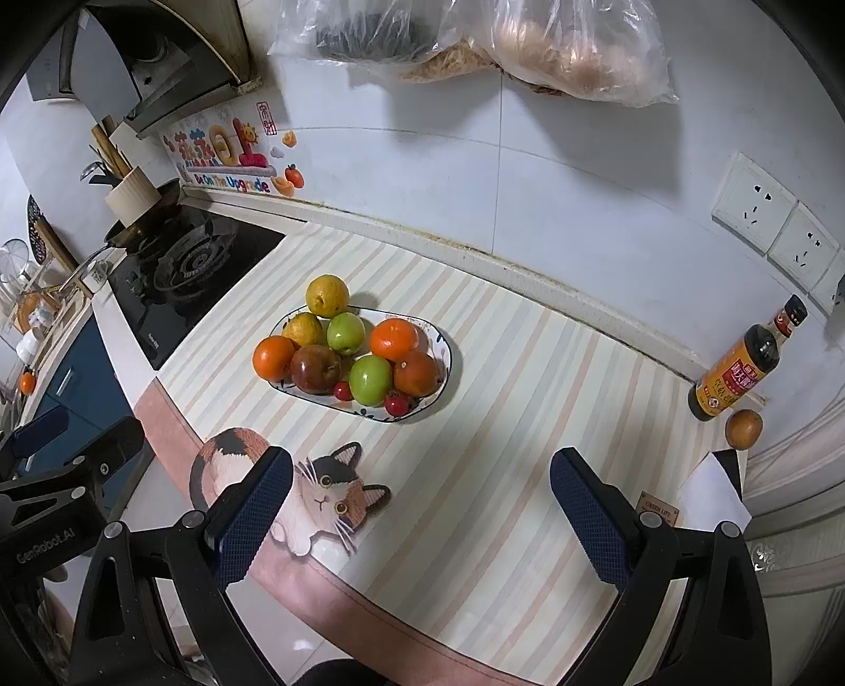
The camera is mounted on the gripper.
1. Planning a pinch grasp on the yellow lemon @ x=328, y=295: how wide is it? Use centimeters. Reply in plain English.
A gripper closing on the yellow lemon @ x=328, y=295 needs an opening of about 6.3 cm.
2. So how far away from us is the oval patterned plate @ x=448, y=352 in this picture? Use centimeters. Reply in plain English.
The camera is separated from the oval patterned plate @ x=448, y=352 by 42.5 cm.
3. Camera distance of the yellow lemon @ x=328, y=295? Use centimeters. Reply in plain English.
In this image, the depth of the yellow lemon @ x=328, y=295 is roughly 42.6 cm.
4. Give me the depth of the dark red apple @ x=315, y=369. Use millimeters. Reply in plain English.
The dark red apple @ x=315, y=369 sits 387 mm from the camera.
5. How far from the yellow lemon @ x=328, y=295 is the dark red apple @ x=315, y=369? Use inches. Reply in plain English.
The straight-line distance between the dark red apple @ x=315, y=369 and the yellow lemon @ x=328, y=295 is 4.2 in.
